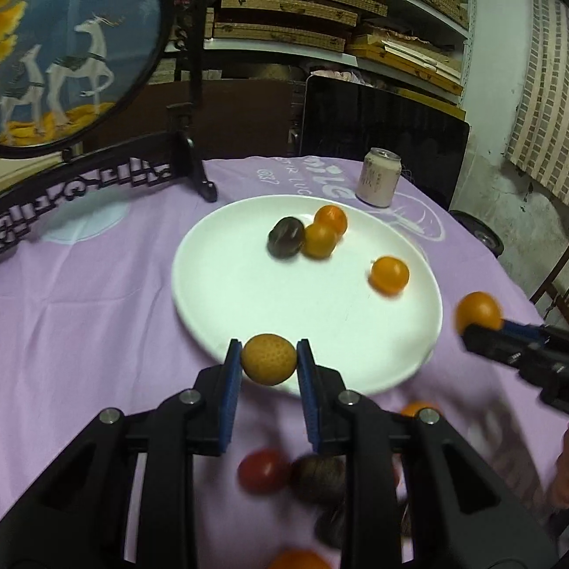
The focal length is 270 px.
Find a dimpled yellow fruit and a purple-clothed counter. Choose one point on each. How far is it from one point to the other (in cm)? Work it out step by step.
Dimpled yellow fruit: pixel (269, 359), depth ≈ 11.0 cm
Purple-clothed counter: pixel (71, 307), depth ≈ 21.7 cm
Gap in the image plane ≈ 19.7 cm
Depth gap = 21.7 - 11.0 = 10.7 cm
Straight-line distance = √(gap in the image plane² + depth gap²) = √(19.7² + 10.7²) = 22.4 cm
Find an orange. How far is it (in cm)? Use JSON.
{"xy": [478, 311], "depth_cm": 12.6}
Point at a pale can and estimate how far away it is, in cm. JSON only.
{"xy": [378, 177], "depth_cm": 38.1}
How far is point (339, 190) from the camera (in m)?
0.445
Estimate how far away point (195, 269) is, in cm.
24.0
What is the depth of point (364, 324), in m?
0.231
